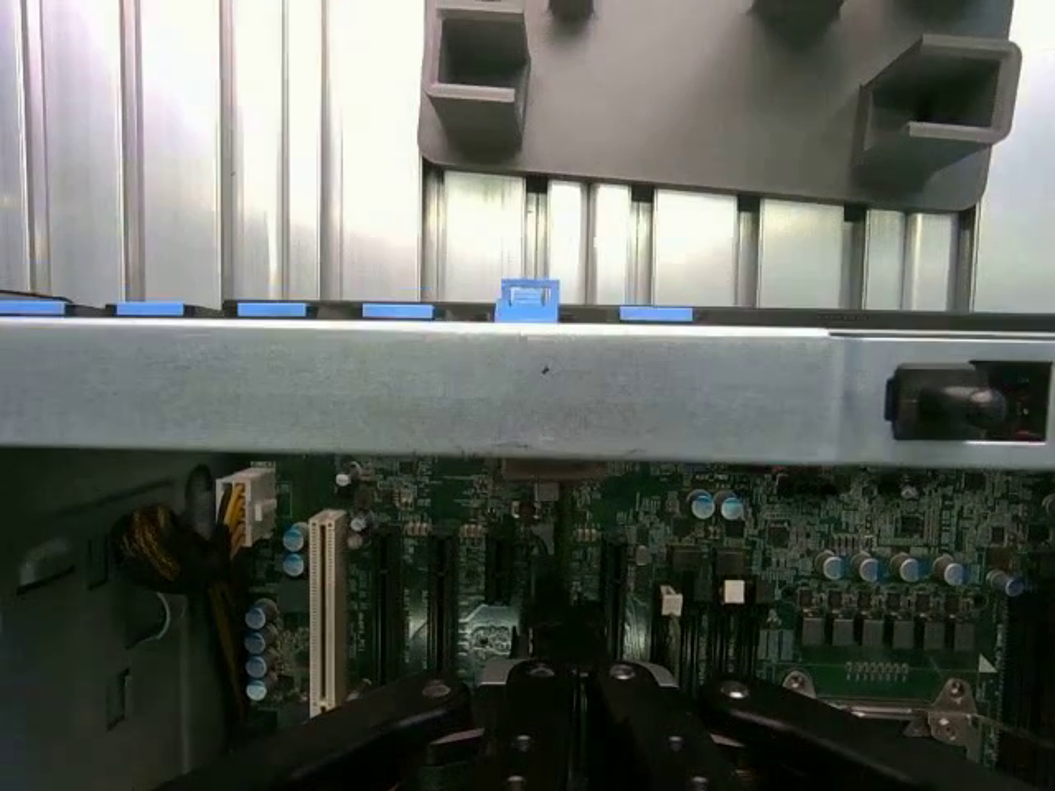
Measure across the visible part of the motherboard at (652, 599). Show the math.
True size ~ 27.1 cm
Edges: (251, 579), (1005, 617)
Apparent size = sqrt((1005 - 251)**2 + (617 - 579)**2) = 755 px
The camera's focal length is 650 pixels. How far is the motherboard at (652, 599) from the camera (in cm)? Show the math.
Depth = focal length * true size / apparent size = 650 * 27.1 / 755 = 23.3 cm
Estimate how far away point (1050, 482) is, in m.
0.223
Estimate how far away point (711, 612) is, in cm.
22.6
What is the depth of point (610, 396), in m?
0.080
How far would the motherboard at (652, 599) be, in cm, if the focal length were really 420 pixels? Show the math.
Depth = focal length * true size / apparent size = 420 * 27.1 / 755 = 15.1 cm
